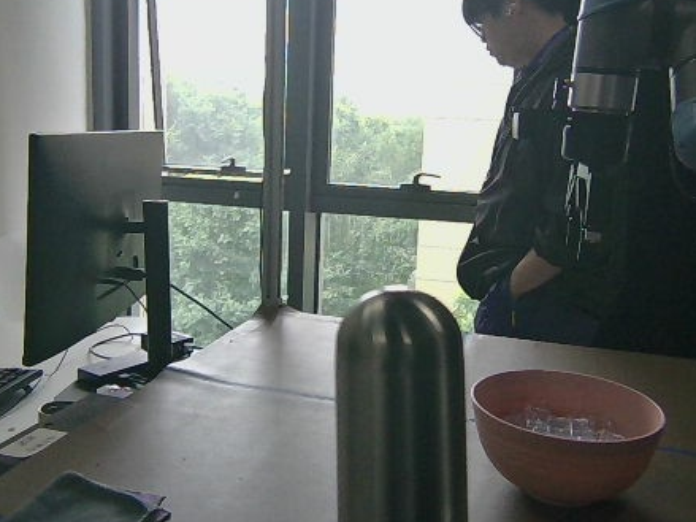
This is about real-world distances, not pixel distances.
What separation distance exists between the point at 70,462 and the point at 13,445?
161mm

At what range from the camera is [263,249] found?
1.447 meters

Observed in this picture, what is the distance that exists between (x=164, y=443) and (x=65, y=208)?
1.307 ft

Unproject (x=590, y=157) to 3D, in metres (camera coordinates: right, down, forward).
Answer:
(0.280, -0.119, 0.845)

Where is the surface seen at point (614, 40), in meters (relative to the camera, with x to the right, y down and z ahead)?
(0.296, -0.245, 0.810)

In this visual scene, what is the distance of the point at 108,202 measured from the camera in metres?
1.216

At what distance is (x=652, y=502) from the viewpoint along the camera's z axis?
780 millimetres

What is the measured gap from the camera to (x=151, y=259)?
49.21 inches

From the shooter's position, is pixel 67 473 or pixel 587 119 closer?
pixel 67 473

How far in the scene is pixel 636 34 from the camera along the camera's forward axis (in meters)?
0.803

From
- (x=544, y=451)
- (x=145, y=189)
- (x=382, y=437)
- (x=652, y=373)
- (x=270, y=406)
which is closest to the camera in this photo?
(x=382, y=437)

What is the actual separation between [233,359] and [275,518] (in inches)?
18.50

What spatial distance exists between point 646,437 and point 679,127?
0.996 ft

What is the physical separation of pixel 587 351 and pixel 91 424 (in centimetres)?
81.8

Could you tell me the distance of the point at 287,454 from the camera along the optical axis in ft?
2.807

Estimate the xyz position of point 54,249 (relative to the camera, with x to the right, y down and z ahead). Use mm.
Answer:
(-416, -16, 1048)

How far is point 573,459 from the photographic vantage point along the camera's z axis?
0.697 metres

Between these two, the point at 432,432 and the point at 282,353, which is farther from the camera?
the point at 282,353

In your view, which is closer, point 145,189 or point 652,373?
point 652,373

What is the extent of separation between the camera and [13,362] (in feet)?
4.629

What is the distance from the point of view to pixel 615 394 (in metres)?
0.852

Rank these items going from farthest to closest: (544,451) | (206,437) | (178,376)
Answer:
(178,376) → (206,437) → (544,451)

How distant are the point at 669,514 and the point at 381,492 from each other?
2.413 ft
